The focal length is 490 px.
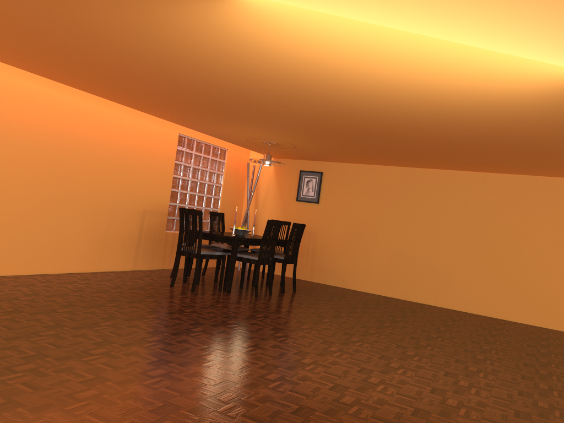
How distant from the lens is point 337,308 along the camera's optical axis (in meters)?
4.98

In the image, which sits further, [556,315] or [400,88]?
[556,315]

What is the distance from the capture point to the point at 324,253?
6.86 m

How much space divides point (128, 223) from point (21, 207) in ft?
4.25

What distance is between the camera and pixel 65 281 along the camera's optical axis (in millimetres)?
4429

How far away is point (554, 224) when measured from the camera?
219 inches

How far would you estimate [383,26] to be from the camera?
6.96 ft

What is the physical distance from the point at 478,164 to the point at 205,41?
152 inches

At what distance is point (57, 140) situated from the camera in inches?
182

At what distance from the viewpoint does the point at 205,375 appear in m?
2.44

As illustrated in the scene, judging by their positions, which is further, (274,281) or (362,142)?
(274,281)

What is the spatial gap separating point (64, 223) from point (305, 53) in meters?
3.31

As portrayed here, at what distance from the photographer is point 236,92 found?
3.63 meters

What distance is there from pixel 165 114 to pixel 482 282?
4.14 metres

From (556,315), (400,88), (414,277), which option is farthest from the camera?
(414,277)

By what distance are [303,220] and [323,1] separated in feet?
17.0

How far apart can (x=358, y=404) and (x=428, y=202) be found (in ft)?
14.2

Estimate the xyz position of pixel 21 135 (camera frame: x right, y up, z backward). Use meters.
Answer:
(-2.30, 0.67, -4.32)

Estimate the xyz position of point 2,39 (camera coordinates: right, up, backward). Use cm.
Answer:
(-176, 108, -308)

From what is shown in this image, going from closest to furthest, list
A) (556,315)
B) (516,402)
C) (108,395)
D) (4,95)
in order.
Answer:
(108,395)
(516,402)
(4,95)
(556,315)

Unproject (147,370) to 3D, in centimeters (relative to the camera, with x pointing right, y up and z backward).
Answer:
(-66, -78, -240)

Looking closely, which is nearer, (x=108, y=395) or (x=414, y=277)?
(x=108, y=395)

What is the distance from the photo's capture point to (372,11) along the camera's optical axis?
1987 millimetres
